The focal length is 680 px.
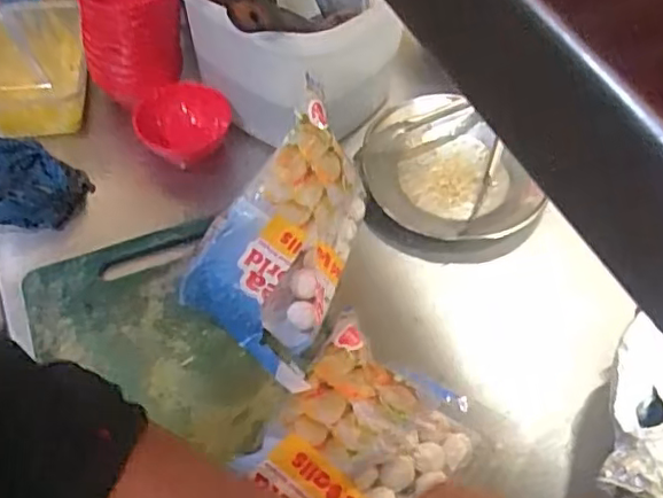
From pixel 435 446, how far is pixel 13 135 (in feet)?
1.788

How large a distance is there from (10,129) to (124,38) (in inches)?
6.37

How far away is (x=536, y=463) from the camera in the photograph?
584 mm

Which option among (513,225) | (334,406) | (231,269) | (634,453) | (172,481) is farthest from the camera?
(513,225)

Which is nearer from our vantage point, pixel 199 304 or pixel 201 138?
pixel 199 304

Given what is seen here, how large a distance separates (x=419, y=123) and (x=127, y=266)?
0.345 m

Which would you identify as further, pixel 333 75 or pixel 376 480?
pixel 333 75

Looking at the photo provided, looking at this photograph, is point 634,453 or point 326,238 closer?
point 634,453

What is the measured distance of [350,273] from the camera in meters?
0.703

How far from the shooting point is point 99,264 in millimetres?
666

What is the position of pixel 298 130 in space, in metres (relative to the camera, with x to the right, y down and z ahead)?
(-0.030, -0.108, 0.618)

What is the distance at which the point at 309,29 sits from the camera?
2.078ft

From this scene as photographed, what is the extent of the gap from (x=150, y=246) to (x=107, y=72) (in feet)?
0.667

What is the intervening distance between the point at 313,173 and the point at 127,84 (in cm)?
26.1

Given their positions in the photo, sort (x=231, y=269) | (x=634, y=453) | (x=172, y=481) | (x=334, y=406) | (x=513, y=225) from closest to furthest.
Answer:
(x=172, y=481), (x=634, y=453), (x=334, y=406), (x=231, y=269), (x=513, y=225)

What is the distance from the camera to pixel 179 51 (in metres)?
0.736

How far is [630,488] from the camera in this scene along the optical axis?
453 mm

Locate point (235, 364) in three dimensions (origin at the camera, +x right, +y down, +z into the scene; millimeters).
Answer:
(-86, 103, 616)

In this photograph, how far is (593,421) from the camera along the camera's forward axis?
0.605m

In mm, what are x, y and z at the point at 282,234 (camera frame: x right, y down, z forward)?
(-44, -13, 621)

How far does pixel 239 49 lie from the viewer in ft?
2.159

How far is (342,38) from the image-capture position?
61.6 cm

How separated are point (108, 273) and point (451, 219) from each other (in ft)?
1.146
